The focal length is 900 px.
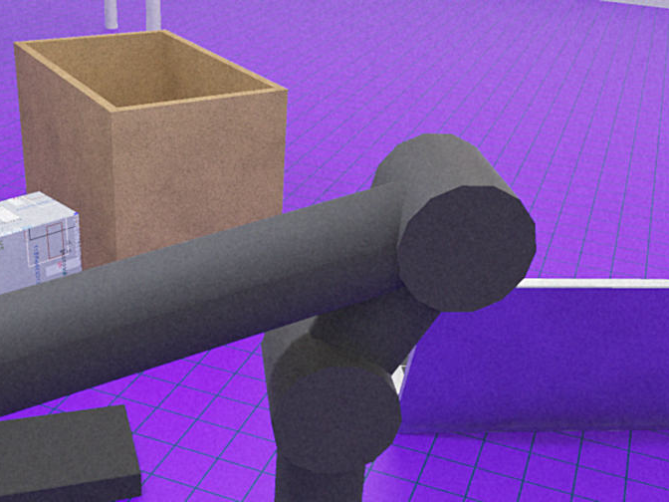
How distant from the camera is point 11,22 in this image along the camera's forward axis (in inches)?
83.02

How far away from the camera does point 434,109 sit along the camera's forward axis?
1.69 meters

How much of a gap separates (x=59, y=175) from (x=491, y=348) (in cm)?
56.2

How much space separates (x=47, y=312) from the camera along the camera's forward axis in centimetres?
39.9

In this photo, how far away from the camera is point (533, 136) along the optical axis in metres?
1.58

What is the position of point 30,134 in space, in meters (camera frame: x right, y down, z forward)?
(-0.370, -0.141, 1.086)

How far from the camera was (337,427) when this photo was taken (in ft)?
1.59

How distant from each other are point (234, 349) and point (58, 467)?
0.821 feet

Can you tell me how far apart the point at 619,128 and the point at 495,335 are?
1073mm

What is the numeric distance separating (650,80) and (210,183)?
1363 millimetres

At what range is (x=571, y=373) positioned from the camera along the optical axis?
0.75m

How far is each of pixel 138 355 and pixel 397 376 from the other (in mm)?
474

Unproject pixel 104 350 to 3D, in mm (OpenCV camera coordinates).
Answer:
(-104, 45, 404)

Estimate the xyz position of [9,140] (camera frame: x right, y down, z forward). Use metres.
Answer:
(-0.507, -0.172, 1.391)

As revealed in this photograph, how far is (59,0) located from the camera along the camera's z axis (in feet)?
7.77

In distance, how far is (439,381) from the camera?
0.74 m

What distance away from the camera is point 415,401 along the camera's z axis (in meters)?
0.76

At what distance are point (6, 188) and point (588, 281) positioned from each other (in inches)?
33.50
